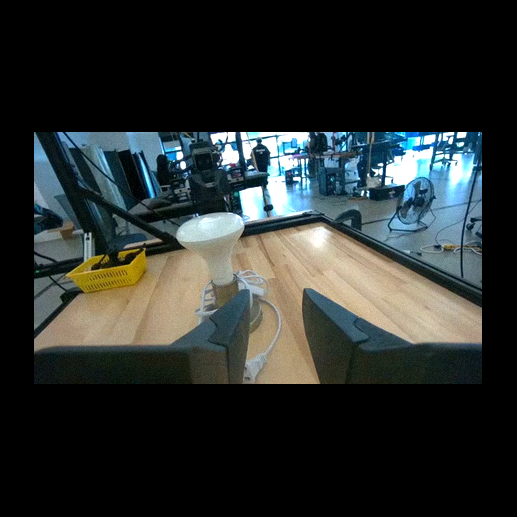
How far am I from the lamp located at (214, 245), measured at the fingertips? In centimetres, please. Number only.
19.8
